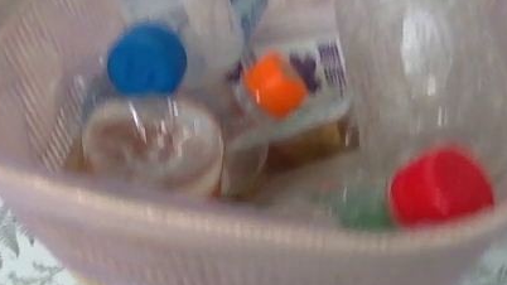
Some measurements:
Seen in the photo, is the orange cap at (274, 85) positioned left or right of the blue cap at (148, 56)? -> right
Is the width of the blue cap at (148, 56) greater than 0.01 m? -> Yes.
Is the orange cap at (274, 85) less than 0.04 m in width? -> Yes.
